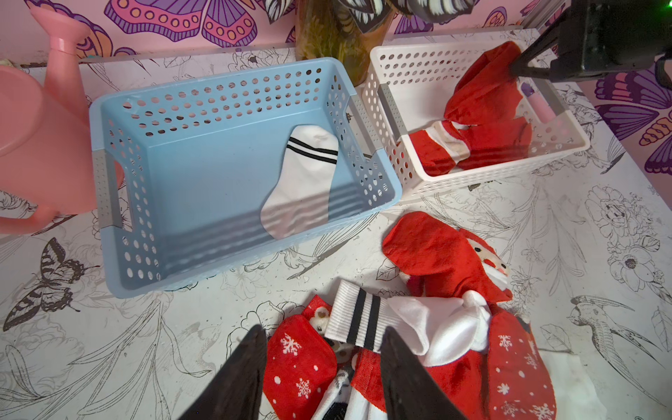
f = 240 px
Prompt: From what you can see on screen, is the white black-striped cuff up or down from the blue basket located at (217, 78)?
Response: down

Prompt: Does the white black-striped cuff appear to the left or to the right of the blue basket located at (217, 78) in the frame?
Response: right

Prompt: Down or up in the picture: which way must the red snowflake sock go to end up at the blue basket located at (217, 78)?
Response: up

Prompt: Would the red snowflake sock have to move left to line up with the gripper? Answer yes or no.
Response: No

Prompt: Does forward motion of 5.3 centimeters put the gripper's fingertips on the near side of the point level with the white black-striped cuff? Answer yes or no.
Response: Yes

